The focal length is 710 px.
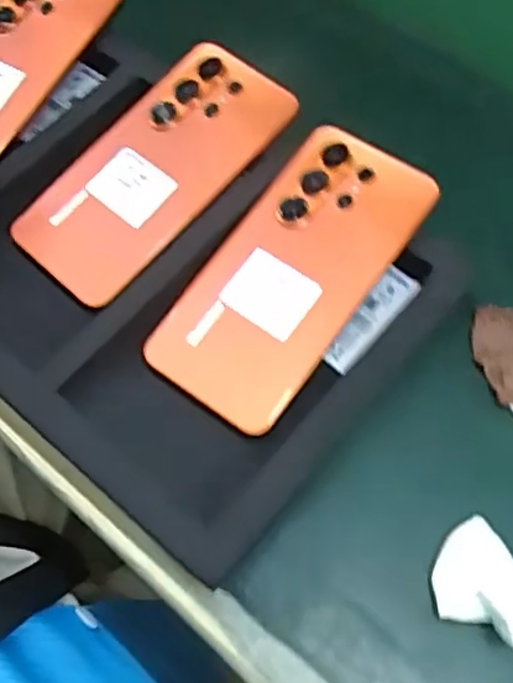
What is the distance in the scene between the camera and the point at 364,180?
1.298ft

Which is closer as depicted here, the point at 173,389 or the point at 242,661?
the point at 242,661

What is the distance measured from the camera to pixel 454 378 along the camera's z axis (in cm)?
38.1

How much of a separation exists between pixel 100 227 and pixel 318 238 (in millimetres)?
123

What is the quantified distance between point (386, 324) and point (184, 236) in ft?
0.392

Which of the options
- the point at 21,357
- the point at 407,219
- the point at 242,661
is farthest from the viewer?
the point at 407,219

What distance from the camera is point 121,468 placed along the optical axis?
1.082 ft

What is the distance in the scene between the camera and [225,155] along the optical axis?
0.412m

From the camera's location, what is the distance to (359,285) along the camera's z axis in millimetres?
378

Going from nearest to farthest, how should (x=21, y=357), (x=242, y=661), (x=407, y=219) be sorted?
(x=242, y=661) → (x=21, y=357) → (x=407, y=219)

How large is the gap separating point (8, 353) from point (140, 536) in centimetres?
11.3

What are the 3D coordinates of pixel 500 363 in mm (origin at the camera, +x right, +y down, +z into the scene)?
(129, 12, 395)

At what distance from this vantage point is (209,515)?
0.322m

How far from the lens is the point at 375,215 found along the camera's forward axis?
391 mm

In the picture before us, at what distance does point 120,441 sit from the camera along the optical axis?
33.8cm

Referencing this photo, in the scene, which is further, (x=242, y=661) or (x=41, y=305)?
(x=41, y=305)

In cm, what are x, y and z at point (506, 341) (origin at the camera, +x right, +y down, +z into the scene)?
(13.3, 0.0, 39.7)

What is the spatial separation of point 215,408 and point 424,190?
16.2 cm

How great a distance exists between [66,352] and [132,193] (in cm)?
10.7

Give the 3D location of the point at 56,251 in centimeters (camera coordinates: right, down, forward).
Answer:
(-11.4, -5.1, 39.9)

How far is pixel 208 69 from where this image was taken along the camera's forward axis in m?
0.433

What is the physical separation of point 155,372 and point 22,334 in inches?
2.86

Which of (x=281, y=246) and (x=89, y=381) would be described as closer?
(x=89, y=381)
